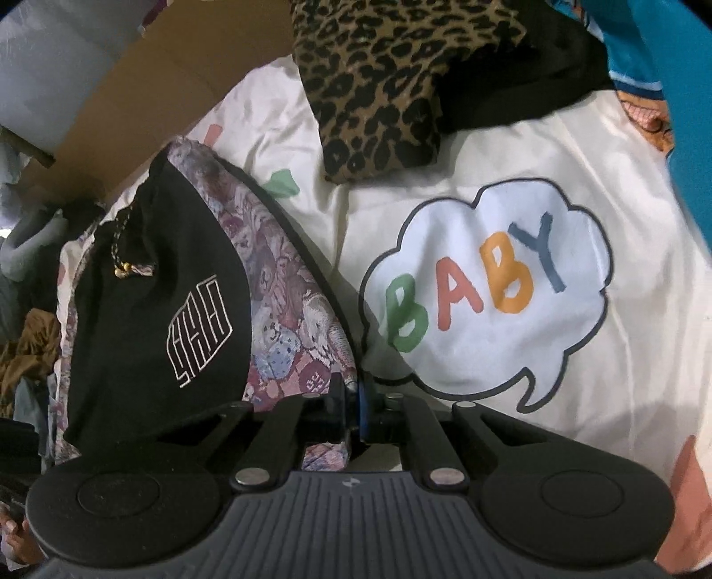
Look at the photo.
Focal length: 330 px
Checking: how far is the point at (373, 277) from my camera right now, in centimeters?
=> Approximately 22.6 cm.
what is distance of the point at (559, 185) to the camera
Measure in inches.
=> Approximately 6.9 in.
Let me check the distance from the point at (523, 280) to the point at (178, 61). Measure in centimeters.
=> Approximately 60.5 cm.
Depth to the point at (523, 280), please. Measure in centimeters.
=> Approximately 17.7 cm.
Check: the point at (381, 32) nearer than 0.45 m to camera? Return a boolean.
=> True
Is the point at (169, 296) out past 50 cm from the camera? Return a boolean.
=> False
